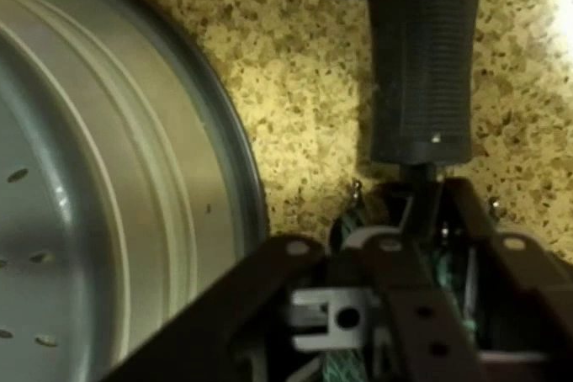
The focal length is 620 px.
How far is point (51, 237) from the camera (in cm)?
17.4
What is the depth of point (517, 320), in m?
0.113
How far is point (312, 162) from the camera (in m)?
0.242
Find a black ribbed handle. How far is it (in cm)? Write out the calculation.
Pixel: (423, 2)
Edges: (373, 68), (470, 68)
Apparent size = 470 - 373 = 97 px
True size ≈ 2.7 cm
Depth = focal length · true size / apparent size = 620 · 2.7 / 97 = 17.3 cm
